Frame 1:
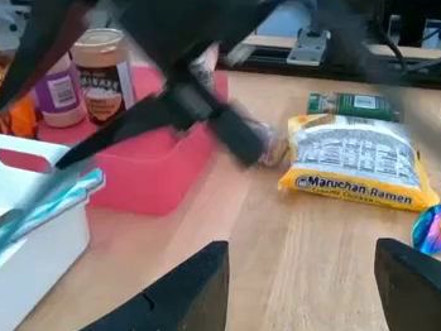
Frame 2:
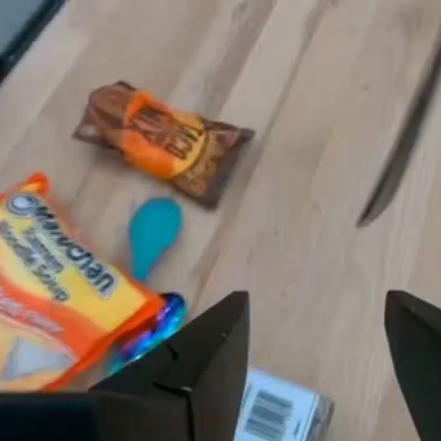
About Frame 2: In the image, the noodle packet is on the left.
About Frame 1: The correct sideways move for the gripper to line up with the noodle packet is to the right.
